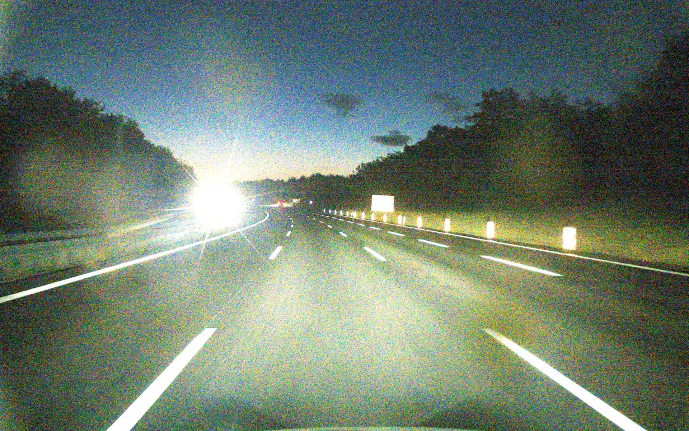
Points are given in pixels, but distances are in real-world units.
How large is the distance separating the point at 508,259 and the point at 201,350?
47.3 feet

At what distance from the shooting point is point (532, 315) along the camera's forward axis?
29.1ft

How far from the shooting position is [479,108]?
205ft

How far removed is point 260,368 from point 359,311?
3448 mm

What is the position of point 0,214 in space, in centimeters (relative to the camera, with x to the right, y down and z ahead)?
(-3057, 24, 5064)

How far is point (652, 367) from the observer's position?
585cm

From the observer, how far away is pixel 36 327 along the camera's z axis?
767cm

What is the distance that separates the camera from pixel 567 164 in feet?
125

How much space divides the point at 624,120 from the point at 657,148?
19.0ft

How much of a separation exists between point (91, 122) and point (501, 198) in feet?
187

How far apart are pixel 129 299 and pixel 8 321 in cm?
224

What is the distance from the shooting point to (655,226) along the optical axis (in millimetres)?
25826

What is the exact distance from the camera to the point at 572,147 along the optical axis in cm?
3781

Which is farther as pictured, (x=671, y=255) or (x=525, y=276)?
(x=671, y=255)

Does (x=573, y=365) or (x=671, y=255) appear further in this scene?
(x=671, y=255)

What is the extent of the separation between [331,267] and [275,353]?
9.89m

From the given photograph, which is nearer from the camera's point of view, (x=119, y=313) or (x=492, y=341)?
(x=492, y=341)

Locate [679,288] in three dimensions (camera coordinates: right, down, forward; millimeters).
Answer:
(6983, 1535, 12269)

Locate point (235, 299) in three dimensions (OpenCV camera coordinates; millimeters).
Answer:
(-2002, 1458, 10129)

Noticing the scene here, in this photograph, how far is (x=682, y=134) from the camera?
2672cm

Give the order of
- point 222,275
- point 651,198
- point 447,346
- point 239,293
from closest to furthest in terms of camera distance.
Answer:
1. point 447,346
2. point 239,293
3. point 222,275
4. point 651,198

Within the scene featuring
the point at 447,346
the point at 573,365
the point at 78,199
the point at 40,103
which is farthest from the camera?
the point at 78,199

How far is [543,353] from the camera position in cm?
627
